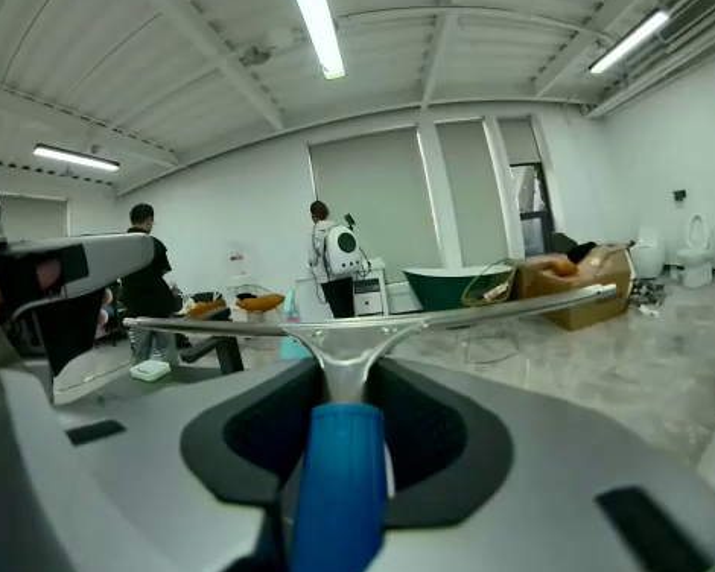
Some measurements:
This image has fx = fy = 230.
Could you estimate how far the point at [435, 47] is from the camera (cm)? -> I'd say 134.9 cm.
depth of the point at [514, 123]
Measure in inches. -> Roughly 96.4 in from the viewpoint.
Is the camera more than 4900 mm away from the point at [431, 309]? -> no
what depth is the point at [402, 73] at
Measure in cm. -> Depth: 188.0 cm.
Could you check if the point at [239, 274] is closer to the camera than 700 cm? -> yes
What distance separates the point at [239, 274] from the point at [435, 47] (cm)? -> About 347.6 cm.
